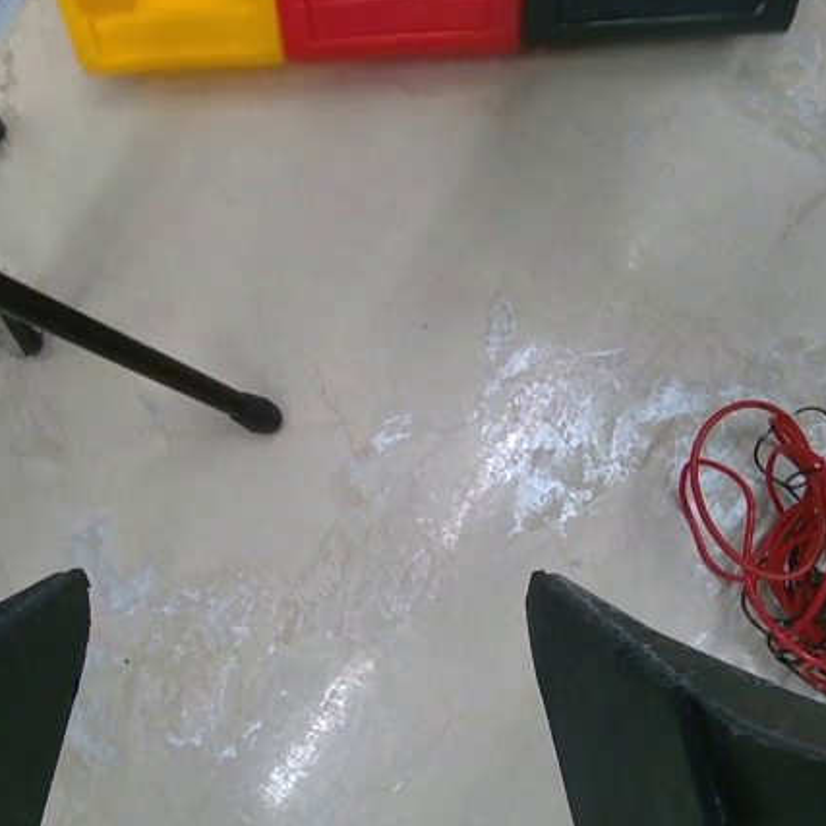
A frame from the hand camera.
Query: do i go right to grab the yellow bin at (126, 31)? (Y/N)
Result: N.
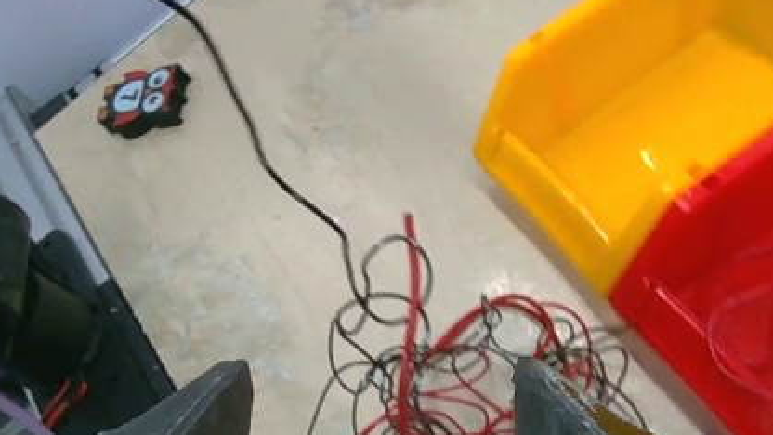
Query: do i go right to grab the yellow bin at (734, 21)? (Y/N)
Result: Y.
